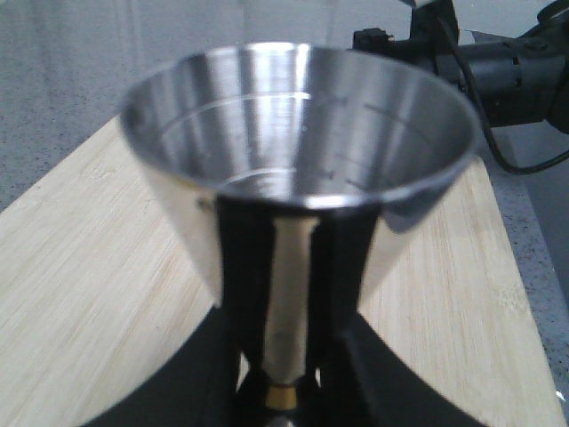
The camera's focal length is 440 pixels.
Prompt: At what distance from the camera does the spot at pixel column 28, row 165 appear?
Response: 30.5 cm

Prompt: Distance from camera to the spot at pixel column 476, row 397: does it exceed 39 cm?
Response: no

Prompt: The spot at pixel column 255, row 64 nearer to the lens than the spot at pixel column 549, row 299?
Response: yes

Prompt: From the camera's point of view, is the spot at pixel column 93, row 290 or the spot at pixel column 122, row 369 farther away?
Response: the spot at pixel column 93, row 290

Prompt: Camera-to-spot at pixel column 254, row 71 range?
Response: 9.7 cm

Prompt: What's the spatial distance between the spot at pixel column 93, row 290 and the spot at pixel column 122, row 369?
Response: 4.5 cm

